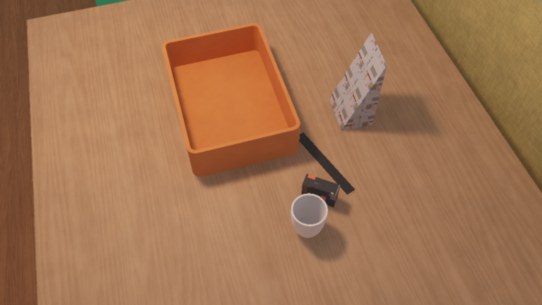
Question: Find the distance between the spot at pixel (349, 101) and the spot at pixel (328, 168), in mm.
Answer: 165 mm.

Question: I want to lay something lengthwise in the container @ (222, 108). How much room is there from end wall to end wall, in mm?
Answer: 332 mm.

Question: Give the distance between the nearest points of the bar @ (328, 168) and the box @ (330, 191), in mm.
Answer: 21 mm.

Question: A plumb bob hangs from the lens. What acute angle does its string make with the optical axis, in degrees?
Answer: 35°.

